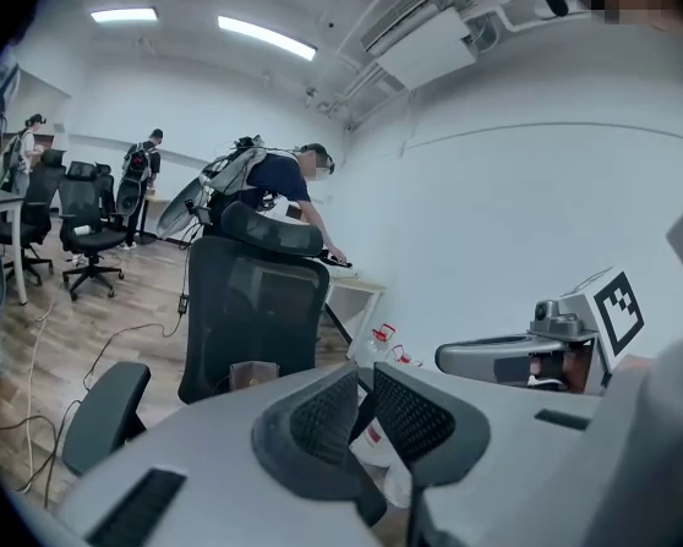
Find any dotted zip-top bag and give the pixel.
No dotted zip-top bag in view, so I can't say.
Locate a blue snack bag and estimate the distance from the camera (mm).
No blue snack bag in view, so I can't say.
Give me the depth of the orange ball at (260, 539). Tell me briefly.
I can't see the orange ball here.
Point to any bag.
(252, 375)
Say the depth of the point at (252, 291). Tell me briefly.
620 millimeters, roughly.
